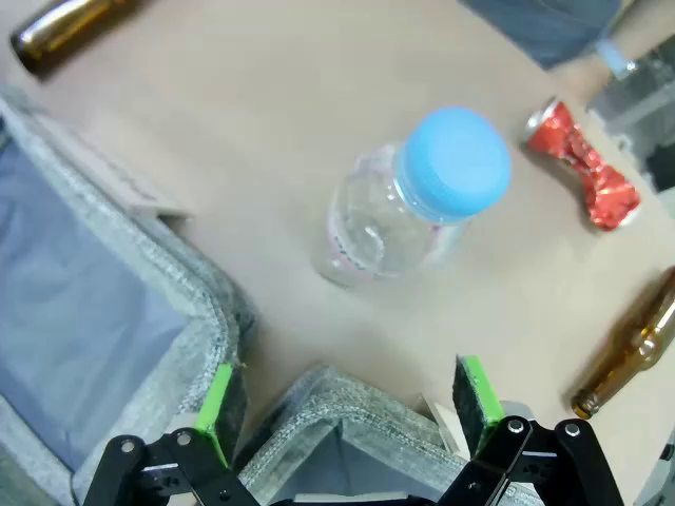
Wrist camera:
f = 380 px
Would the blue cap at 456,163 be more than 6.4 centimeters from the camera in this shot? Return a boolean. True
what is distance of the spot at 123,458 to the camera About 7.6 centimeters.
Which one is deeper in the image, the spot at 64,431 or the shiny red crushed can at 582,162? The shiny red crushed can at 582,162.
